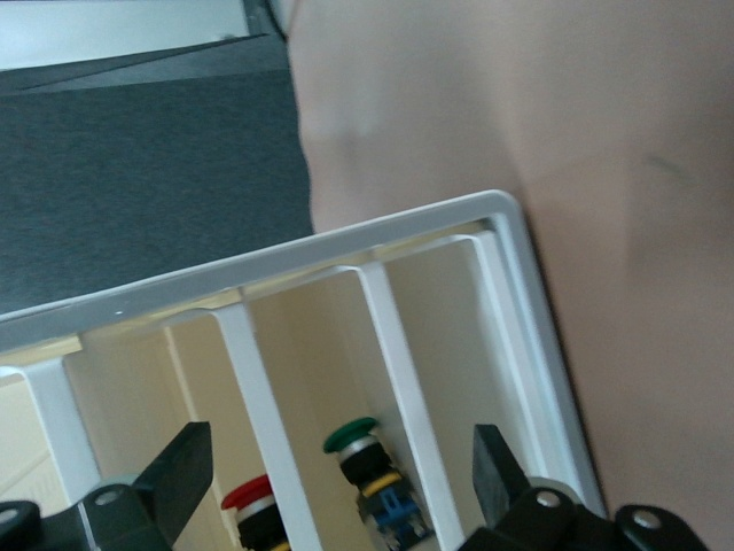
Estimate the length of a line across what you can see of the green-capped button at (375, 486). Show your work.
Real size ≈ 2.9 cm
Opposite edges: (357, 497), (401, 472)
Size in pixels = √((401 - 357)² + (497 - 472)²) = 51 px
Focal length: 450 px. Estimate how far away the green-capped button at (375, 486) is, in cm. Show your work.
Depth = focal length · real size / size in pixels = 450 · 2.9 / 51 = 25.6 cm
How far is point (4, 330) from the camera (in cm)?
15.4
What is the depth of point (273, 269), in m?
0.186
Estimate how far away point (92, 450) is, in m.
0.169
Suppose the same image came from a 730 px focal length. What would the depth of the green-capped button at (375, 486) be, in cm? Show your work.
Depth = focal length · real size / size in pixels = 730 · 2.9 / 51 = 41.5 cm
